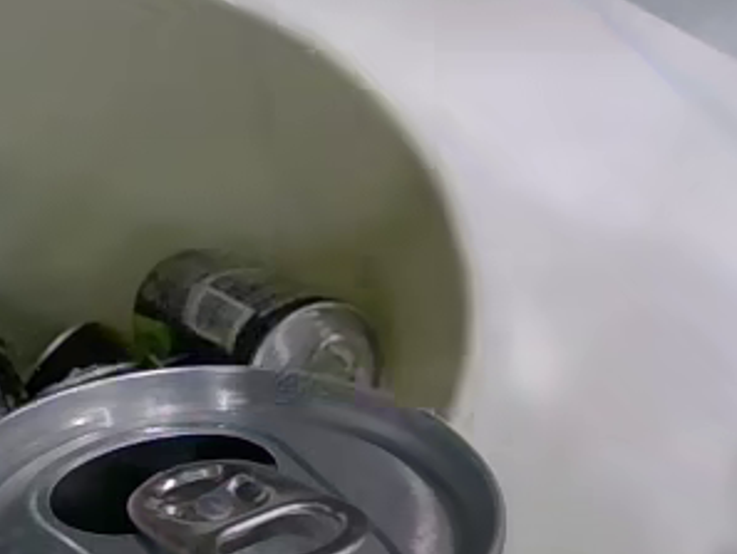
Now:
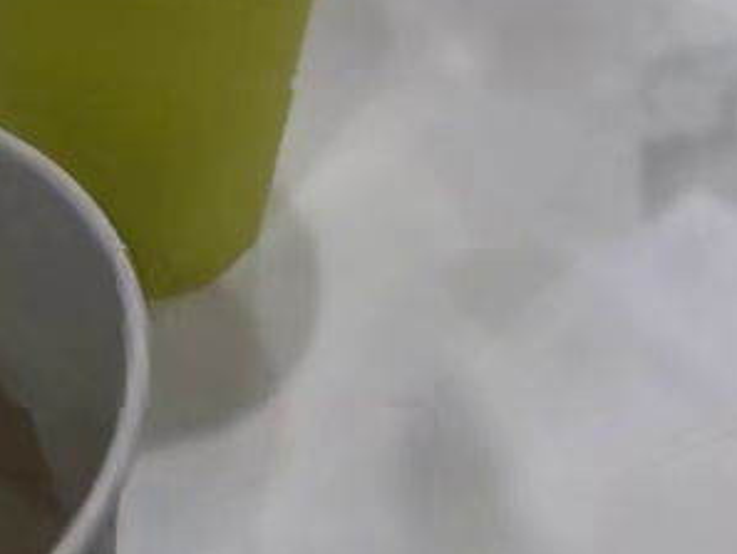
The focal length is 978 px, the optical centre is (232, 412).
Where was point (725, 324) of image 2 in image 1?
out of view
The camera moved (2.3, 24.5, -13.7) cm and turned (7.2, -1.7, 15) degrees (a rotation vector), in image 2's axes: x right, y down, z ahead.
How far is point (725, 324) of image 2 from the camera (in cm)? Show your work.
Match in image 1: out of view, so can't triangulate
Depth ≈ 56.1 cm
